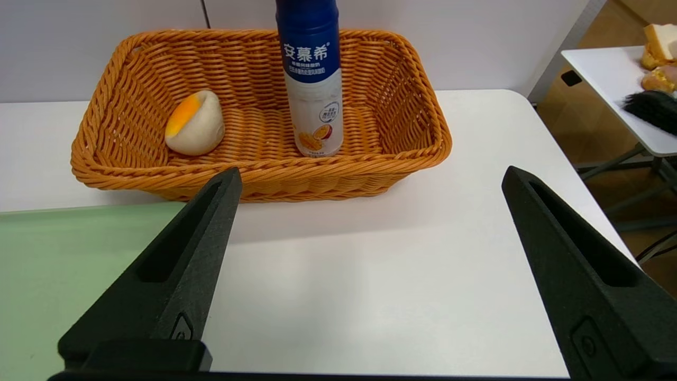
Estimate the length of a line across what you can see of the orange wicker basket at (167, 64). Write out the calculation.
Physical span ≈ 29.9 cm
Edge pixels: (84, 114), (443, 117)
Span in pixels = √((443 - 84)² + (117 - 114)²) = 359 px
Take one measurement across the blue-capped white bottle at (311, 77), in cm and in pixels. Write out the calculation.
Physical span ≈ 4.7 cm
Edge pixels: (285, 79), (341, 76)
Span in pixels = √((341 - 285)² + (79 - 76)²) = 56 px
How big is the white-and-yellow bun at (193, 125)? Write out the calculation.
Physical span ≈ 6.3 cm
Edge pixels: (190, 95), (196, 155)
Span in pixels = √((196 - 190)² + (155 - 95)²) = 60 px
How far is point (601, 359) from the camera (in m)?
0.074
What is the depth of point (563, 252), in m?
0.089
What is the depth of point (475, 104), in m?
0.476
